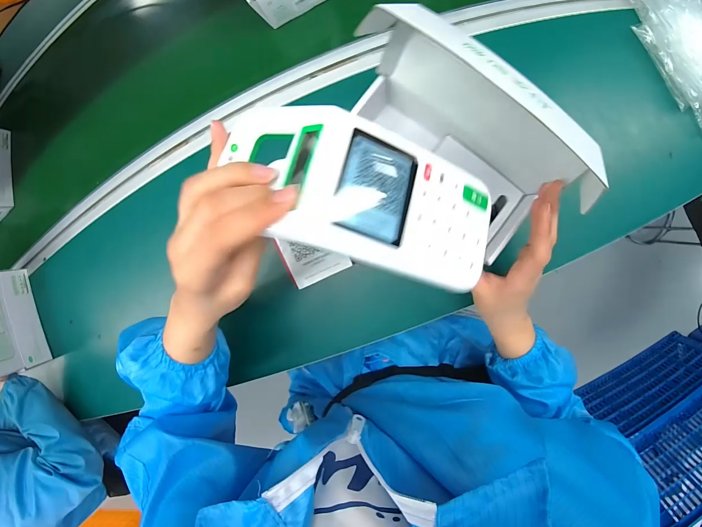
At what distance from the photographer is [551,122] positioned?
0.183m

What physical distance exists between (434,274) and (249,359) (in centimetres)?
30.1

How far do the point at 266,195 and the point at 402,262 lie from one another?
7.9 centimetres

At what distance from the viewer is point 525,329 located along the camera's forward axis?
341 millimetres

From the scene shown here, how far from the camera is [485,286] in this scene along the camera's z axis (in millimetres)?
318

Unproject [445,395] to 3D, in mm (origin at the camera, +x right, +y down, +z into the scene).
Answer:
(82, 115, 290)

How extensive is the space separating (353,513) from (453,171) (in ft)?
0.757

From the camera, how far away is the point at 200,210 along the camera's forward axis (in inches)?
6.85

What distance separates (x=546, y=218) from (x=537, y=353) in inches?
6.77

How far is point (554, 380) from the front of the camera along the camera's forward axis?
312 millimetres

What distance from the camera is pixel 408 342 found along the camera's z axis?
1.501 ft

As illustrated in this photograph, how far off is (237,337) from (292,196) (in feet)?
0.975

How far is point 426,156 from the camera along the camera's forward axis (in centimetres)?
20.2

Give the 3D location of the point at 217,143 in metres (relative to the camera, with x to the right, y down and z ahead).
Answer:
(-0.080, -0.072, 0.196)

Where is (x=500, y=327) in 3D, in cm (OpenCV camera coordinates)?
(15.4, 6.7, 34.3)

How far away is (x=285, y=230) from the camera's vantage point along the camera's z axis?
17.4 cm

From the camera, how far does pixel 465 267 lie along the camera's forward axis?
0.680 ft

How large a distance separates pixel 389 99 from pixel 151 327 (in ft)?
1.113
